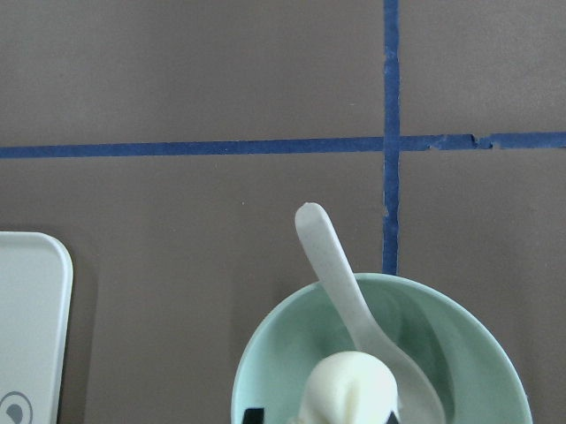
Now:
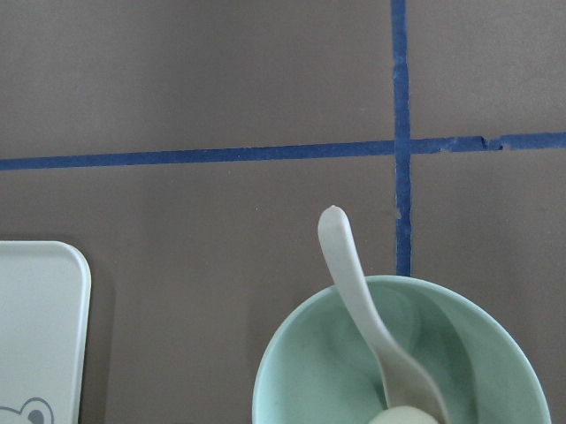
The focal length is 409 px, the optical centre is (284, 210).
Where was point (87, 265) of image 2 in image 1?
[69, 257]
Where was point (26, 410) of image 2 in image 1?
[5, 403]
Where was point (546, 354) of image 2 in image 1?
[530, 356]
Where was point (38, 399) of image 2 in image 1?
[17, 393]
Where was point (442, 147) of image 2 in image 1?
[432, 145]
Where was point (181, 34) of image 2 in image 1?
[170, 23]
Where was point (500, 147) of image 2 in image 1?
[490, 146]
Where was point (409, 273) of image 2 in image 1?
[395, 272]
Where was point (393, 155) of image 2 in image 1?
[382, 152]
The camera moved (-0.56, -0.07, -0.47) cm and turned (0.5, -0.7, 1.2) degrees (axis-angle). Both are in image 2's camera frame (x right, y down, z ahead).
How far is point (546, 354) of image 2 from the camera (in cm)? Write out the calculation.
In image 1: (530, 356)
Lens distortion: small
Corrected for the turn = (530, 356) rotated by (-0.5, 0.7, -1.2) degrees = (541, 356)
Shift in x = 541 - 546 = -5 px, too small to triangulate
Estimated depth ~ 22.8 cm
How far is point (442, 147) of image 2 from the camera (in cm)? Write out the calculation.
In image 1: (432, 145)
Lens distortion: small
Corrected for the turn = (432, 145) rotated by (-0.5, 0.7, -1.2) degrees = (436, 145)
Shift in x = 436 - 442 = -6 px, too small to triangulate
Estimated depth ~ 26.0 cm
